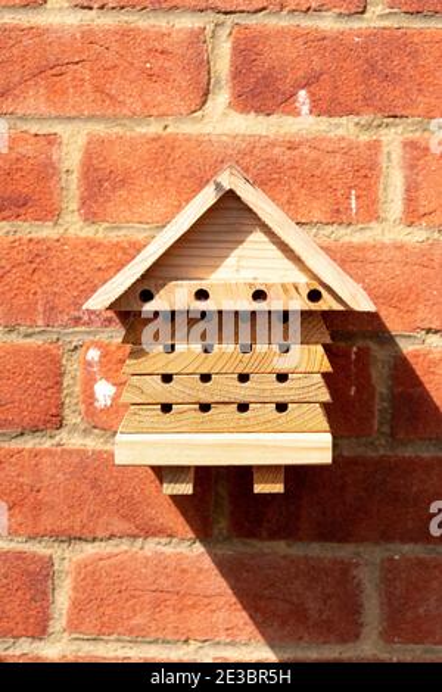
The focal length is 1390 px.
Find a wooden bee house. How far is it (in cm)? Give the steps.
Location: (227, 340)
Opposite edges: (189, 491), (242, 175)
Apparent span = sqrt((242 - 189)^2 + (491 - 175)^2) = 320 px
True span: about 21.3 cm
Depth = focal length * true span / apparent span = 1390 * 21.3 / 320 = 92.5 cm
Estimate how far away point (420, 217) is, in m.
1.040
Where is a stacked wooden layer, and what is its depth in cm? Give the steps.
Location: (226, 407)
Opposite edges: (125, 415), (329, 398)
Apparent span = sqrt((329 - 125)^2 + (415 - 398)^2) = 205 px
True span: about 13.7 cm
Depth = focal length * true span / apparent span = 1390 * 13.7 / 205 = 92.9 cm
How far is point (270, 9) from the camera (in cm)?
103.2
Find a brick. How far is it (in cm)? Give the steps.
Location: (207, 155)
Opposite edges: (83, 173), (377, 175)
Apparent span = sqrt((377 - 83)^2 + (175 - 173)^2) = 294 px
True span: about 21.9 cm
Depth = focal length * true span / apparent span = 1390 * 21.9 / 294 = 103.5 cm
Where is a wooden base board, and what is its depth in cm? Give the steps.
Location: (223, 449)
Opposite edges: (115, 449), (330, 448)
Apparent span = sqrt((330 - 115)^2 + (449 - 448)^2) = 215 px
True span: about 14.3 cm
Depth = focal length * true span / apparent span = 1390 * 14.3 / 215 = 92.5 cm
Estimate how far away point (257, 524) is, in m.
1.058
